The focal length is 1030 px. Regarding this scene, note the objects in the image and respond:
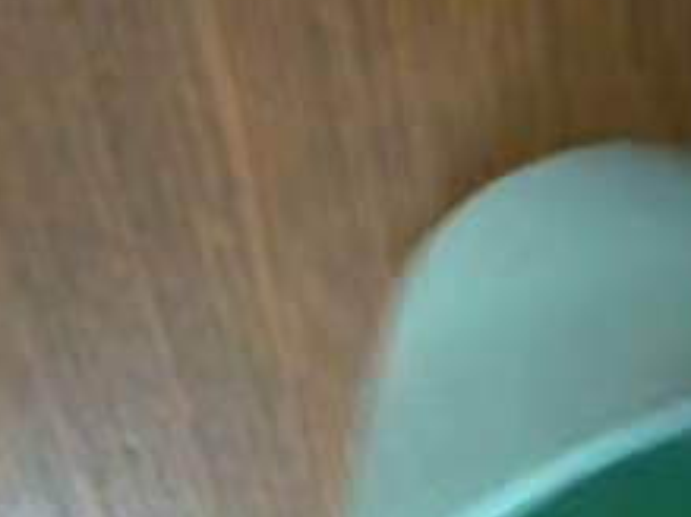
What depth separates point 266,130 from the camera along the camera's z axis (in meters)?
0.14

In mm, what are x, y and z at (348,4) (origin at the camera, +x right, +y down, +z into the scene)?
(0, -31, 132)

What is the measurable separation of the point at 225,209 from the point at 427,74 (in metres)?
0.03

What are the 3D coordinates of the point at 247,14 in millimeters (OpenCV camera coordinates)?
(-13, -31, 131)

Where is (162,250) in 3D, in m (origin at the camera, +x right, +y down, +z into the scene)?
(-0.026, -0.001, 0.141)

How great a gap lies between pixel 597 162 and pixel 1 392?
90 mm

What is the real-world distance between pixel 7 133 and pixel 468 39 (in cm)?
6.1

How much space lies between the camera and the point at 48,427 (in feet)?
0.49

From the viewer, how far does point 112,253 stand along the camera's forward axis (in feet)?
0.46

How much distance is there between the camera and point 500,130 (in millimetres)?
137

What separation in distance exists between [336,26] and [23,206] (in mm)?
48

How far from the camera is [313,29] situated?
0.13 meters

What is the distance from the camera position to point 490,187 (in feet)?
0.46

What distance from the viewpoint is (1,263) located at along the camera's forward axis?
0.462 feet

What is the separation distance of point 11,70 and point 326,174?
44 millimetres

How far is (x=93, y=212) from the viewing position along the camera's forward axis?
5.47 inches

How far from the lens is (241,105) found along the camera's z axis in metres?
0.14
